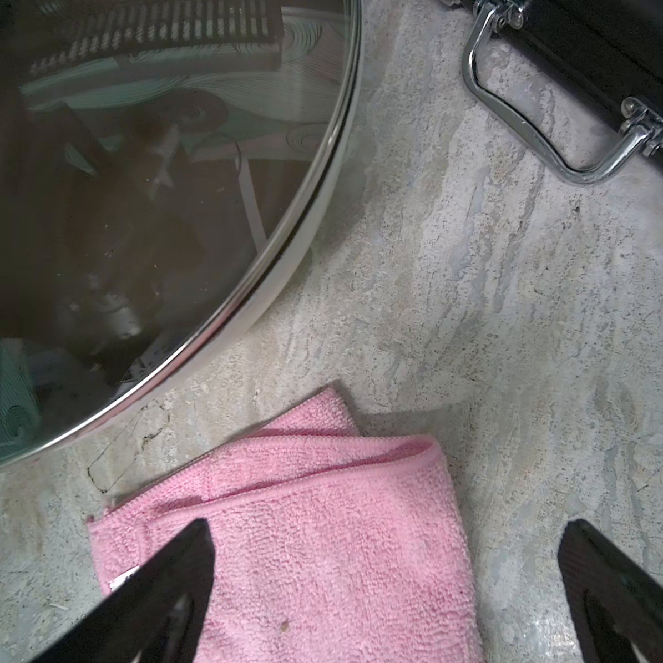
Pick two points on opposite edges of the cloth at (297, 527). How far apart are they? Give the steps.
Physical size ≈ 19.9 cm
Edge pixels: (88, 527), (461, 527)
Size in pixels = 461 - 88 = 373 px
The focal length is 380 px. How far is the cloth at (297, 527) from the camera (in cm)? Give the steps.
Distance from the camera = focal length * physical size / size in pixels = 380 * 19.9 / 373 = 20.3 cm
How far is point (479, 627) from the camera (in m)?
0.174
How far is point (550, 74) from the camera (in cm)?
21.8
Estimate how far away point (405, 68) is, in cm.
24.4
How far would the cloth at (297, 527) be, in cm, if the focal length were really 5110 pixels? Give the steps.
Distance from the camera = focal length * physical size / size in pixels = 5110 * 19.9 / 373 = 272.6 cm
